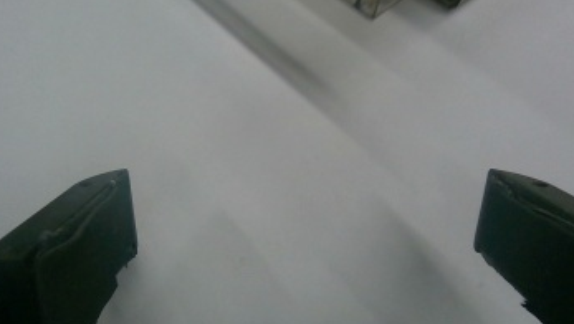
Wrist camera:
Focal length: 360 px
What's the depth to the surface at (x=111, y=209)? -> approx. 0.077 m
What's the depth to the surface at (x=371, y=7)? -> approx. 0.119 m
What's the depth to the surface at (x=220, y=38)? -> approx. 0.156 m
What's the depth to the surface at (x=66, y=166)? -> approx. 0.124 m
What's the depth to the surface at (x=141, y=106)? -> approx. 0.137 m
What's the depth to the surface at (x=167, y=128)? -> approx. 0.134 m
